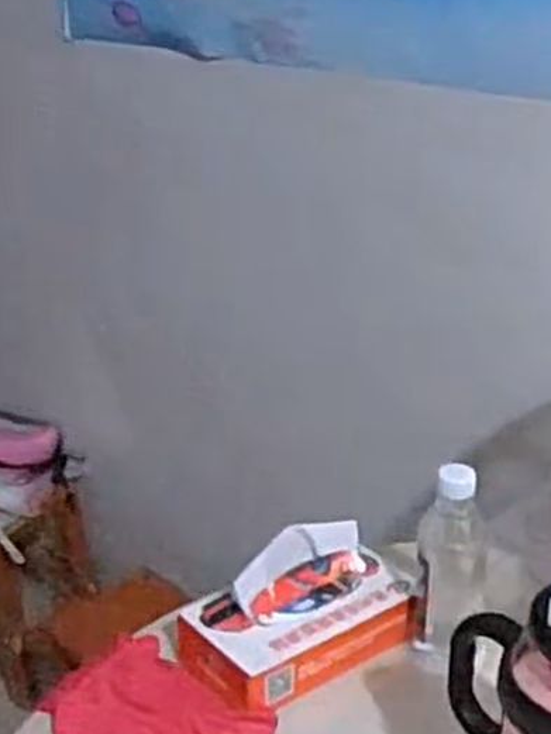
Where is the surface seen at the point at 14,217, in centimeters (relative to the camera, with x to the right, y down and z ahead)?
(-48.0, -27.5, 193.5)

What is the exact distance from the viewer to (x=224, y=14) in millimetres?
1337

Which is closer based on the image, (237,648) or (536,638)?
(536,638)

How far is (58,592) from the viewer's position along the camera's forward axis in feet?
6.304

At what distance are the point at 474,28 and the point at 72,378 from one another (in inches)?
43.00

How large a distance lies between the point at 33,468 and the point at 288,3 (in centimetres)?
101.7

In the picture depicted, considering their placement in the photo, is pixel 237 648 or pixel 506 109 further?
pixel 506 109

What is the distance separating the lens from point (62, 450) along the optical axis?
1933 millimetres

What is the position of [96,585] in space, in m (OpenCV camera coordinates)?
(-0.326, 0.397, 1.939)

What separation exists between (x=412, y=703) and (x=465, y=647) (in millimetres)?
227

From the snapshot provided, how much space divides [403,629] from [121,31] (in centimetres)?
91.7

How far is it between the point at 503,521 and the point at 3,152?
4.273 feet

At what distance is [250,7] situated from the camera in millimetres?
1314

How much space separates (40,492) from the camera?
1914 millimetres

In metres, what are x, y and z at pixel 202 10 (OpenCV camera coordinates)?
(-0.095, -0.459, 1.362)

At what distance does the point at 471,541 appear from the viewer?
2.978ft

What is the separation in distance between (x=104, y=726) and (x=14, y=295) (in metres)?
1.239

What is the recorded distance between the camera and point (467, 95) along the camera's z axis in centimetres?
116.6

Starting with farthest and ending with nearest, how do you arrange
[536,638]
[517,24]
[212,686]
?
[517,24] > [212,686] > [536,638]

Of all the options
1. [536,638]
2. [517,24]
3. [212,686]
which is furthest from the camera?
[517,24]

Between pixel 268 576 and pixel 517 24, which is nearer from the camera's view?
pixel 268 576

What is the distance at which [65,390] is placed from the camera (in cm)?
196.9

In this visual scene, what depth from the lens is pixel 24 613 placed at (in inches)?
74.43
